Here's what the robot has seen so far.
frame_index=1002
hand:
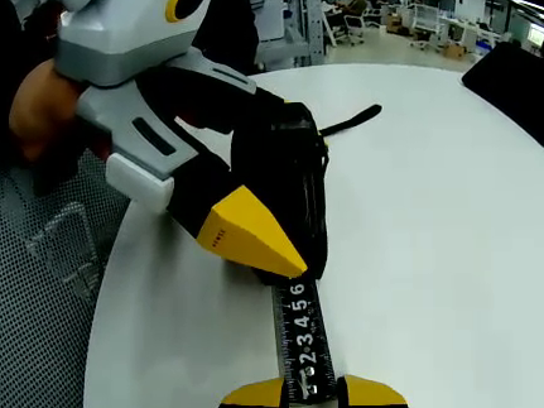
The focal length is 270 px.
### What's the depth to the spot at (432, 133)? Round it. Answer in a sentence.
Relative to the camera, the spot at (432, 133) sits at a depth of 23 centimetres.

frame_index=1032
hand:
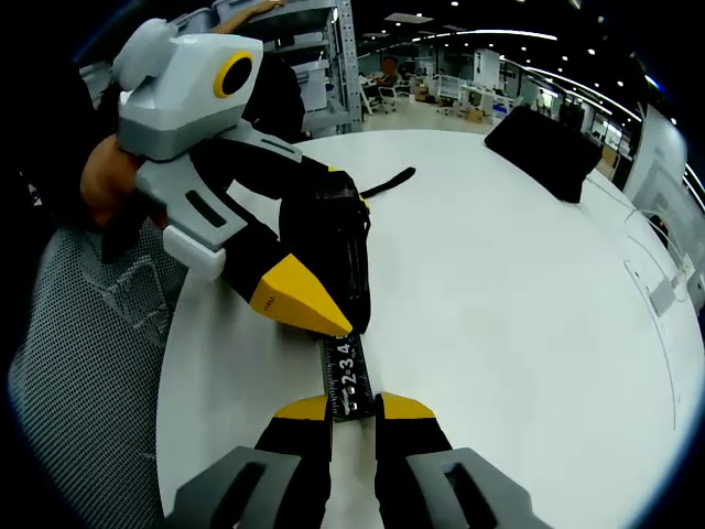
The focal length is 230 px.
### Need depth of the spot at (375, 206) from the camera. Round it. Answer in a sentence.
The range from the camera to the spot at (375, 206) is 23 centimetres.

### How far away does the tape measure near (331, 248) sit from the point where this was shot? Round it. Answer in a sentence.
Seen from the camera, the tape measure near (331, 248) lies at a depth of 12 centimetres.

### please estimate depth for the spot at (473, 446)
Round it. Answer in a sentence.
The depth of the spot at (473, 446) is 10 centimetres.

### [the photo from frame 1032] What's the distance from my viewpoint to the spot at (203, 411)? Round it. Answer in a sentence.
The range from the camera to the spot at (203, 411) is 12 centimetres.

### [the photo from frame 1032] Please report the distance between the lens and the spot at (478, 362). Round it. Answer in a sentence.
The z-distance from the camera to the spot at (478, 362) is 13 centimetres.

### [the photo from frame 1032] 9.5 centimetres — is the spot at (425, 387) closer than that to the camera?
Nope

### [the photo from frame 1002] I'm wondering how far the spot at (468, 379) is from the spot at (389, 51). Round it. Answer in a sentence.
The segment joining the spot at (389, 51) and the spot at (468, 379) has a length of 377 centimetres.

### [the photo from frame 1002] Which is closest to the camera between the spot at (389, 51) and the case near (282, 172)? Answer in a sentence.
Of the spot at (389, 51) and the case near (282, 172), nearest the camera position is the case near (282, 172).

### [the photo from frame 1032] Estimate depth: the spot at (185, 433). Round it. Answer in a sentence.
From where the picture was taken, the spot at (185, 433) is about 11 centimetres away.

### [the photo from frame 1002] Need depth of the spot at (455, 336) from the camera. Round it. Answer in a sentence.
The spot at (455, 336) appears at a camera distance of 11 centimetres.

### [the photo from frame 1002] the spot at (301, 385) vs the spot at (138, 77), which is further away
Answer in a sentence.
Of the spot at (301, 385) and the spot at (138, 77), the more remote from the camera is the spot at (138, 77).

